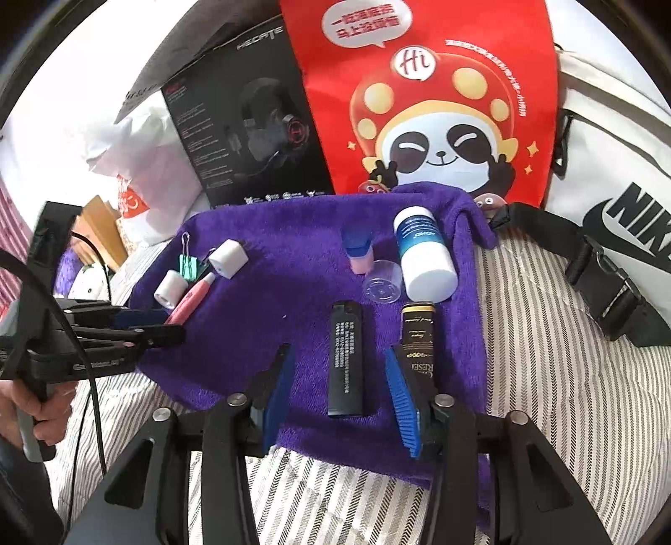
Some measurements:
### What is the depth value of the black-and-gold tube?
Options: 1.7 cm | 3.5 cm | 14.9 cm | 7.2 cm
14.9 cm

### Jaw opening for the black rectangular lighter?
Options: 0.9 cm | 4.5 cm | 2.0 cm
2.0 cm

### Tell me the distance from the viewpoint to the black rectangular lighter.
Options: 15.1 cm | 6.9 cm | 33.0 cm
15.1 cm

